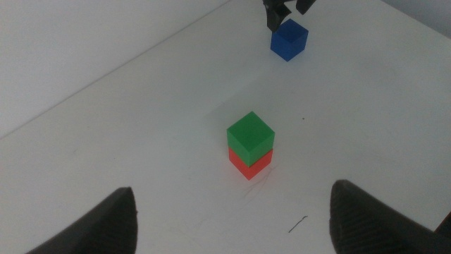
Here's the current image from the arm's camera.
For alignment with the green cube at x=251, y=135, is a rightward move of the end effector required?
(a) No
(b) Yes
(b)

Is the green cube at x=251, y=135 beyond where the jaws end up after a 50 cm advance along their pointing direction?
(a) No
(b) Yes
(a)

